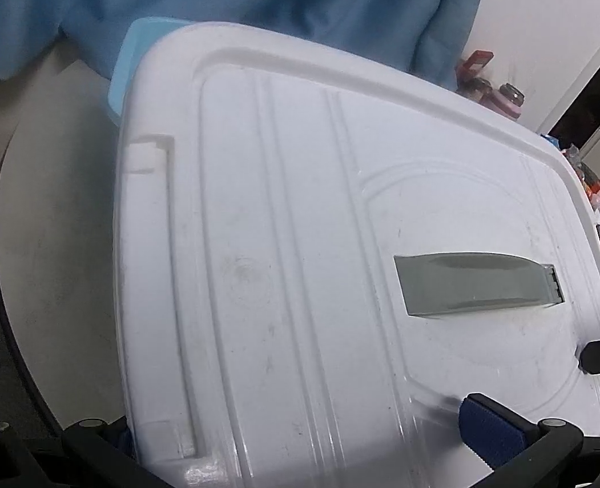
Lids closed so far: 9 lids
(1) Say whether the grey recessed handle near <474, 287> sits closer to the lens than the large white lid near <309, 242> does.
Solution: nope
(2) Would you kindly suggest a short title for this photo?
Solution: Gripper Above a Storage Box
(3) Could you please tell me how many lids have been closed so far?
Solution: So far, 9 lids have been closed.
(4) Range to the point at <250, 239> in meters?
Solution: 0.138 m
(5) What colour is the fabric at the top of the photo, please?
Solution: Blue
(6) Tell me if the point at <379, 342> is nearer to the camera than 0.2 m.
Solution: yep
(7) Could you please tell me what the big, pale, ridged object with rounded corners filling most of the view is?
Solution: It is a plastic lid, apparently for a storage container.
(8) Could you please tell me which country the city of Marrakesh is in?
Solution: Marrakesh is in Morocco.
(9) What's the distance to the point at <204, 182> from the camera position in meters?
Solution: 0.140 m
